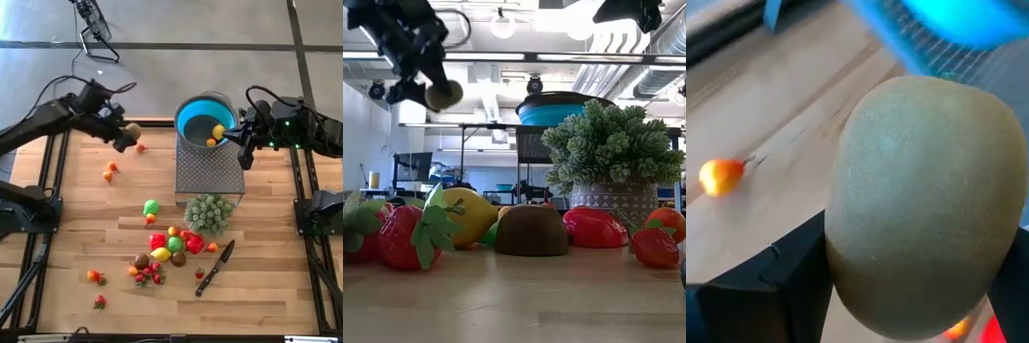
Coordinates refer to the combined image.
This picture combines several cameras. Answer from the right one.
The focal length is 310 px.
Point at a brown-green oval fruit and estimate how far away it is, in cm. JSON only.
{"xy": [928, 201], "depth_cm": 6.8}
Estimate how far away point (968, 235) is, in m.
0.070
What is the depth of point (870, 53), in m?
0.383
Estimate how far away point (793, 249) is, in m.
0.074
